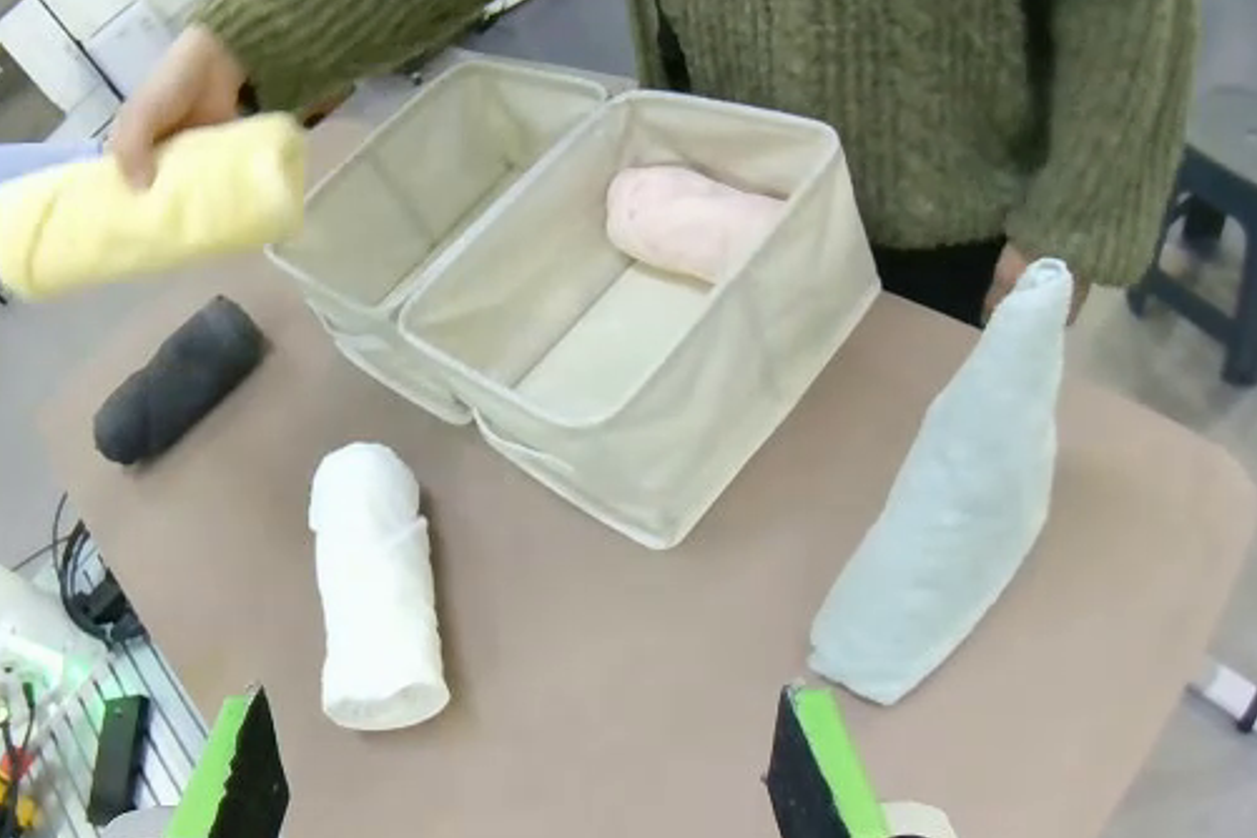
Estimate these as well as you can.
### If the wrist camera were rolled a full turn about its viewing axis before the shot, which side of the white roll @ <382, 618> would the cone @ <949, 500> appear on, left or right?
right

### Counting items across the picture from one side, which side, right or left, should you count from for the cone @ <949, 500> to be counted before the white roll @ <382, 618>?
right

